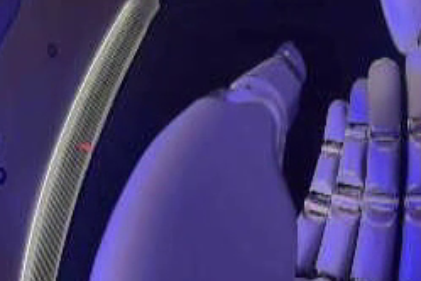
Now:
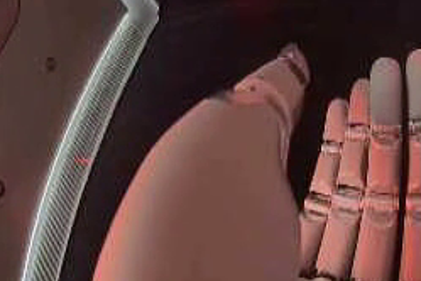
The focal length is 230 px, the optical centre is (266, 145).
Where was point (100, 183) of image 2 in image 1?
[101, 169]
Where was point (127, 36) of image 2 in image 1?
[129, 22]
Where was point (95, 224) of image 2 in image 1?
[96, 209]
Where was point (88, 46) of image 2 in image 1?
[90, 32]
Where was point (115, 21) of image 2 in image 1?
[117, 7]
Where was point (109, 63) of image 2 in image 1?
[110, 49]
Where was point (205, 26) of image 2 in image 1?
[207, 13]
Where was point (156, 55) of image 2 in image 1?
[157, 41]
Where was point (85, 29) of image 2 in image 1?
[86, 15]
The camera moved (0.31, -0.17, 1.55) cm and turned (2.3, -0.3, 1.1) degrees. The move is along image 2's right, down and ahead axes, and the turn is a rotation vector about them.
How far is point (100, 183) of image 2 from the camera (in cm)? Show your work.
In image 1: (101, 169)
Lens distortion: too large to triangulate
Depth ≈ 104.2 cm
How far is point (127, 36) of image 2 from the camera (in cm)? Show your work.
In image 1: (129, 22)
Lens distortion: too large to triangulate
Depth ≈ 126.7 cm
